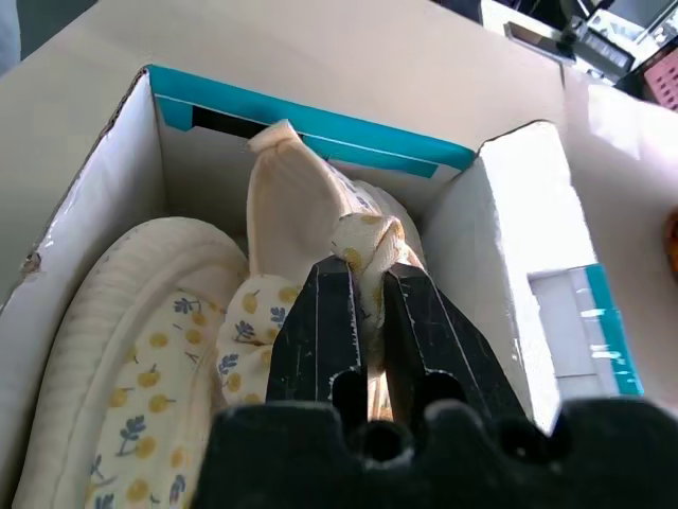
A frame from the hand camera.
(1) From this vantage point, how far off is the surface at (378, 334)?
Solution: About 3.4 inches.
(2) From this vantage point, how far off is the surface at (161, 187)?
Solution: About 7.2 inches.
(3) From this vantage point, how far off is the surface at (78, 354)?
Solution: About 4.3 inches.
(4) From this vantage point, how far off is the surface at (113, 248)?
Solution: About 5.0 inches.
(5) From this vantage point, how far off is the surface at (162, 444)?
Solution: About 4.3 inches.
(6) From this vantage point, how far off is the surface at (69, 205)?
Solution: About 4.3 inches.
